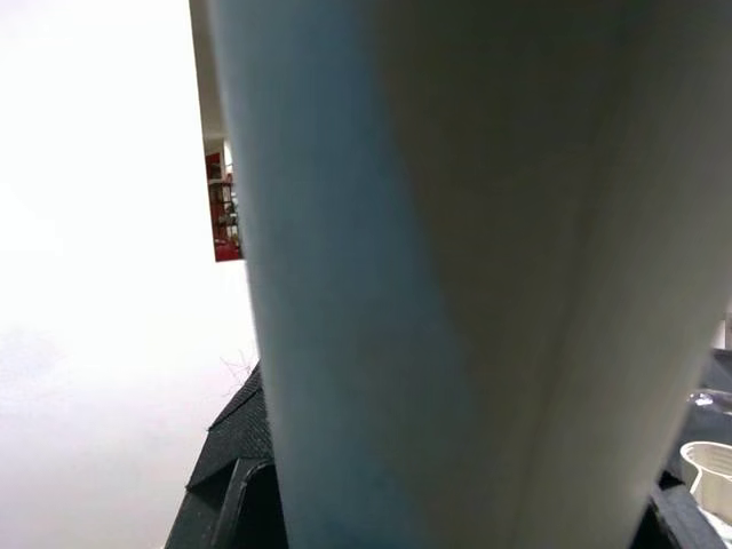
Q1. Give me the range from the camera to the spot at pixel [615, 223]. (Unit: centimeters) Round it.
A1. ~5 centimeters.

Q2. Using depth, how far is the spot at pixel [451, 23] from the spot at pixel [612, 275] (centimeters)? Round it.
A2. ~3 centimeters.

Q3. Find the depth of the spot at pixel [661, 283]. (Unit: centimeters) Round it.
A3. ~5 centimeters.

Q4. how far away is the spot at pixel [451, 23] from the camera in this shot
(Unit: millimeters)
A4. ~51 millimeters.

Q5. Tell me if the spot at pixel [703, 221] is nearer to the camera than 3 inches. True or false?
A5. True.

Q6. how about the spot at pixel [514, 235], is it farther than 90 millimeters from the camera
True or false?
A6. False.

